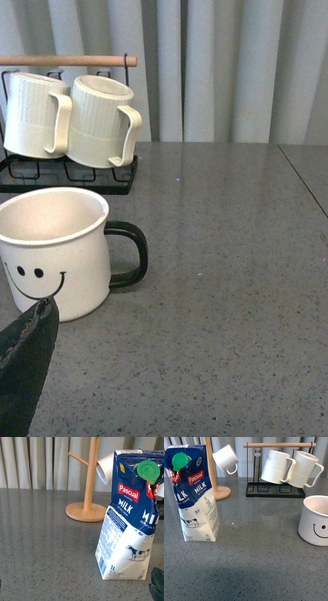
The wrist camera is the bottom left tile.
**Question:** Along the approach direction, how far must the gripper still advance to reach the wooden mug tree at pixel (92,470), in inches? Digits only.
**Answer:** 15.8

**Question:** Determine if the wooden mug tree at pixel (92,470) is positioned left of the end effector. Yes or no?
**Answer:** no

